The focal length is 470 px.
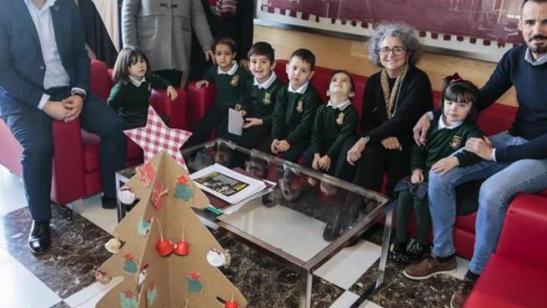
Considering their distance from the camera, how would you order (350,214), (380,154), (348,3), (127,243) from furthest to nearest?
(348,3), (380,154), (350,214), (127,243)

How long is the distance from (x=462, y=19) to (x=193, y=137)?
1672 mm

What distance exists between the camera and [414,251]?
216 centimetres

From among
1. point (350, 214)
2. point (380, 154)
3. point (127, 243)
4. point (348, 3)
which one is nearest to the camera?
point (127, 243)

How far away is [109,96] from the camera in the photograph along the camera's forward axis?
2778 mm

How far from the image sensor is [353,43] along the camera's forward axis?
2924 mm

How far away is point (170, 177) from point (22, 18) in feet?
4.78

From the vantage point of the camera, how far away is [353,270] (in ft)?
7.01

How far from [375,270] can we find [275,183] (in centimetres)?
61

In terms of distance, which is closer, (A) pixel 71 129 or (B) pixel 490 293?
(B) pixel 490 293

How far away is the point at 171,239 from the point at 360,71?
6.33ft

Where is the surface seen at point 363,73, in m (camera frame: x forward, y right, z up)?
(2.95, 0.57, 0.51)

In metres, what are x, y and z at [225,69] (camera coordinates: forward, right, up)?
(2.89, -0.29, 0.51)

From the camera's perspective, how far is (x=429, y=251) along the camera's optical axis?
7.18ft

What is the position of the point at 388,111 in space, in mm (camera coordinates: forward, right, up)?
(2409, 597, 221)

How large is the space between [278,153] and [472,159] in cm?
104

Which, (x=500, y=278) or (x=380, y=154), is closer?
(x=500, y=278)

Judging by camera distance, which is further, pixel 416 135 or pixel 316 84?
pixel 316 84

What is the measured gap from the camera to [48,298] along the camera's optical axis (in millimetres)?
1900

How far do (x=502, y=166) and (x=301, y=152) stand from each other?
1015 millimetres

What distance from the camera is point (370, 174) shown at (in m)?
2.29

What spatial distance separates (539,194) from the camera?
1845mm

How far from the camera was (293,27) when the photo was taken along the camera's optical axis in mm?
3147
